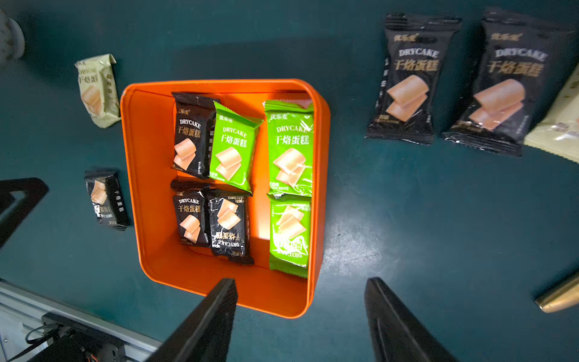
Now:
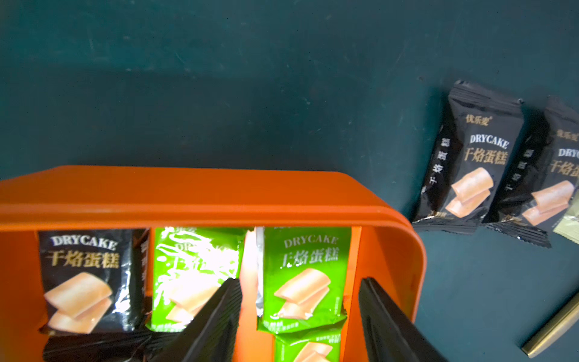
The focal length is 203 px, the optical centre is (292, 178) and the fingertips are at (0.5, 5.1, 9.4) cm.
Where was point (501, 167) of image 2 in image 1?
[433, 73]
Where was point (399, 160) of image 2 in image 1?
[356, 83]
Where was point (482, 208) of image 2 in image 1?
[422, 111]
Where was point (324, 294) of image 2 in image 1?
[302, 171]
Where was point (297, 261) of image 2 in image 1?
[284, 142]
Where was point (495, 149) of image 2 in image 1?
[425, 59]
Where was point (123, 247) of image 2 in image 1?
[202, 127]
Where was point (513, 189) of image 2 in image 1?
[463, 98]
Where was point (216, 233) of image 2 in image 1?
[241, 125]
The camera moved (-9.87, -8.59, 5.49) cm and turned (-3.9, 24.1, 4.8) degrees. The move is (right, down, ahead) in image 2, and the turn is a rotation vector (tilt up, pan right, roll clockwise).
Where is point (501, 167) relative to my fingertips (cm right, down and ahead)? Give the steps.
Match in image 1: (433, 73)
Lens distortion: small
With the camera's turn undone = (433, 73) rotated by (3.9, -24.1, -4.8) degrees = (325, 67)
Parallax in x = 325 - 501 = -176 px
Pixels from centre = 325 - 292 = 33 px
Depth = (focal length × move right - pixels from centre × move ahead) / parallax = (203 × (-9.87) - 33 × 5.49) / (-176) = (-2003.61 - 181.17) / (-176) = -2184.78 / (-176) = 12.4 cm
Right of the camera = (x - centre x) × depth / focal length = (501 - 292) × 12.4 / 203 = 12.8 cm
Down from the camera = (y - centre y) × depth / focal length = (167 - 178) × 12.4 / 203 = -0.7 cm
Offset = (right, down, depth) - fingertips = (12.8, -0.7, 12.4) - (0.5, 5.1, 9.4) = (12.3, -5.8, 3.0) cm
Is that point where the fingertips would close? no
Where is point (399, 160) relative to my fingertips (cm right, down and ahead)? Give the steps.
Match in image 1: (356, 83)
Lens distortion: small
With the camera's turn undone = (356, 83) rotated by (3.9, -24.1, -4.8) degrees = (261, 67)
Parallax in x = 261 - 399 = -138 px
Pixels from centre = 261 - 292 = -31 px
Depth = (focal length × move right - pixels from centre × move ahead) / parallax = (203 × (-9.87) - (-31) × 5.49) / (-138) = (-2003.61 - (-170.19)) / (-138) = -1833.42 / (-138) = 13.3 cm
Right of the camera = (x - centre x) × depth / focal length = (399 - 292) × 13.3 / 203 = 7.0 cm
Down from the camera = (y - centre y) × depth / focal length = (160 - 178) × 13.3 / 203 = -1.2 cm
Offset = (right, down, depth) - fingertips = (7.0, -1.2, 13.3) - (0.5, 5.1, 9.4) = (6.5, -6.3, 3.9) cm
Is that point where the fingertips would close? no
